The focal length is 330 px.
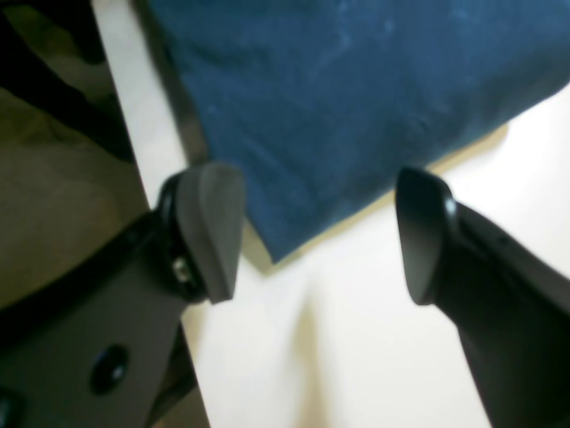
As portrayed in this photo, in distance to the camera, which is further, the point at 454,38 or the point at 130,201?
the point at 130,201

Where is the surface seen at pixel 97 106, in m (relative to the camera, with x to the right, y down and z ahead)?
(-0.576, -0.333, 1.073)

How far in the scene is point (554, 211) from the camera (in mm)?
163

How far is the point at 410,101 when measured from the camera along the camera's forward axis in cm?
16.5

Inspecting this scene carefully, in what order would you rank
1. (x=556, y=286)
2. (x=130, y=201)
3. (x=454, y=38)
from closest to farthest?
(x=556, y=286)
(x=454, y=38)
(x=130, y=201)

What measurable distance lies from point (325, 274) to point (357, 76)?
0.11 m

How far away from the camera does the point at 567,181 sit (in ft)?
0.53

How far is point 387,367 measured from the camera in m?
0.17

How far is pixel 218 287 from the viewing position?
9.4 cm

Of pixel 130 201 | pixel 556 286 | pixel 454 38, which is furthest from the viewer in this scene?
pixel 130 201

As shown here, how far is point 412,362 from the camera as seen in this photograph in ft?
0.54

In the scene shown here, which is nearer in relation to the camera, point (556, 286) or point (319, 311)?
point (556, 286)

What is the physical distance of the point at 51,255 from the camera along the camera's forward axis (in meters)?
1.08

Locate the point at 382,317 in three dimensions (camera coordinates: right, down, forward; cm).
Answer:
(5.3, 5.6, 17.1)

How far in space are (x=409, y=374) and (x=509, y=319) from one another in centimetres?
12.5

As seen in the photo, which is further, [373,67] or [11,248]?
[11,248]

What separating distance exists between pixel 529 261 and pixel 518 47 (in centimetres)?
15.1

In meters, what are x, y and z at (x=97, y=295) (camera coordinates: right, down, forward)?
(-0.034, 0.015, 0.063)

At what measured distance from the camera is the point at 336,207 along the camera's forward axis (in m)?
0.17

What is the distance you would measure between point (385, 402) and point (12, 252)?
4.252ft

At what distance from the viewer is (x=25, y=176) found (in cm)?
111.6

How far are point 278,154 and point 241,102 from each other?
1.39 inches

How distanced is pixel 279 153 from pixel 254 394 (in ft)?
0.43
